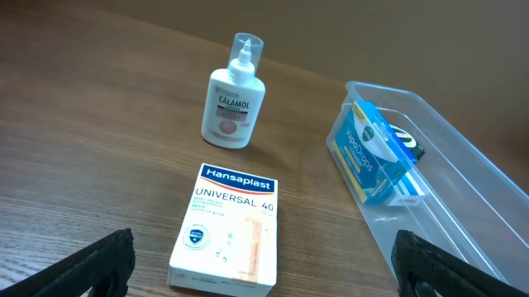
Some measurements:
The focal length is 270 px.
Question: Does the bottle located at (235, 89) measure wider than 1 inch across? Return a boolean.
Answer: true

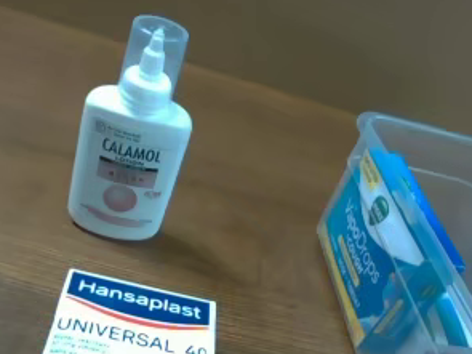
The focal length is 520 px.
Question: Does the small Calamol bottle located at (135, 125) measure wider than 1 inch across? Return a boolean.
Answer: true

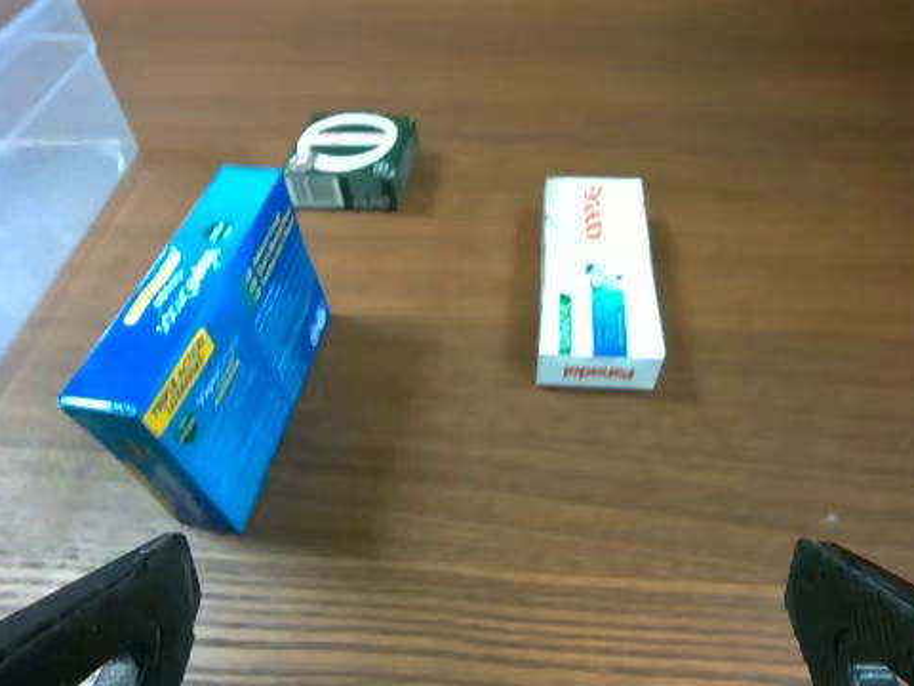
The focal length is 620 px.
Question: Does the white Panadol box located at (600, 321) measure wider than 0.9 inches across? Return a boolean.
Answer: true

